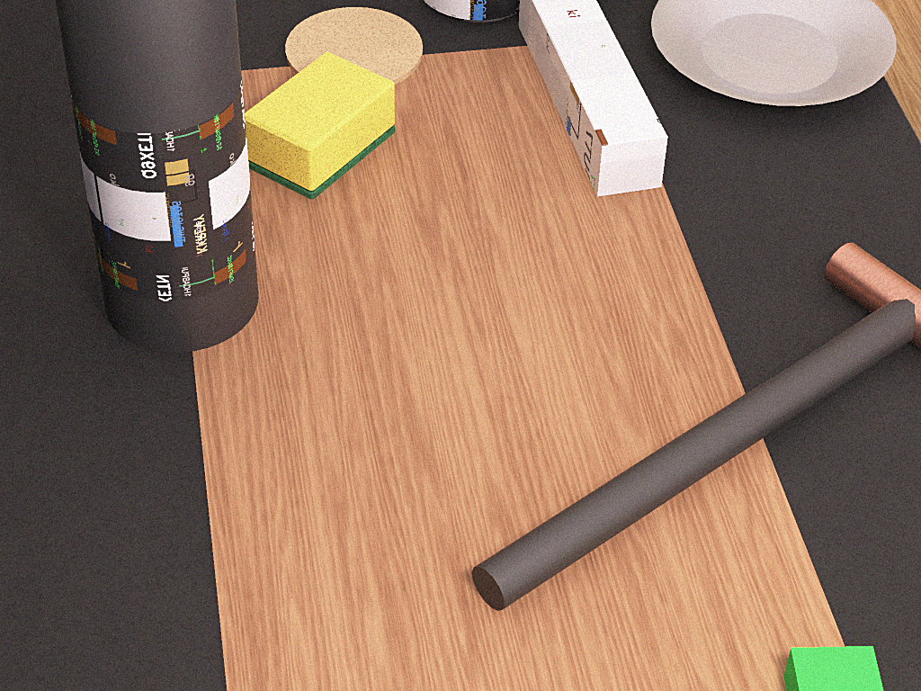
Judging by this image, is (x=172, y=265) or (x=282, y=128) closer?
(x=172, y=265)

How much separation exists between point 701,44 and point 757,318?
263mm

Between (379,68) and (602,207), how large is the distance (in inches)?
7.61

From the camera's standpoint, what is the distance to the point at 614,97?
3.704ft

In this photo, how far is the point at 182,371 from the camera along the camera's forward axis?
39.87 inches

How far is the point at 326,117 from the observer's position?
110.9 cm

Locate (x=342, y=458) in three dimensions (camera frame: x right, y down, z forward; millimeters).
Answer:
(-63, 60, 968)

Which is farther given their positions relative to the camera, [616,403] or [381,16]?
[381,16]

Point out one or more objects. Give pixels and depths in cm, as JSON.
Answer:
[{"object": "plate", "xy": [776, 47], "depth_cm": 123.5}, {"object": "sponge", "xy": [319, 124], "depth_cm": 110.4}]

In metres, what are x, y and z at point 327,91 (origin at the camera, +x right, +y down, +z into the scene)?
(-0.082, -0.157, 1.128)

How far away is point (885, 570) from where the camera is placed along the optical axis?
92.3cm

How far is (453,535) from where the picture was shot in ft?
3.06

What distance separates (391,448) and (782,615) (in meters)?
0.22

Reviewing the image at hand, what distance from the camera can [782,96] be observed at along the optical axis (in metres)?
1.19

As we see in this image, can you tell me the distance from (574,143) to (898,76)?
1369 millimetres

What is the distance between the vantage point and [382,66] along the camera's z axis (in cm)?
120.9

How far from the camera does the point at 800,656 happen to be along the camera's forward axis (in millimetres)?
856

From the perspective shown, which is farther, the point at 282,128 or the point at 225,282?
the point at 282,128
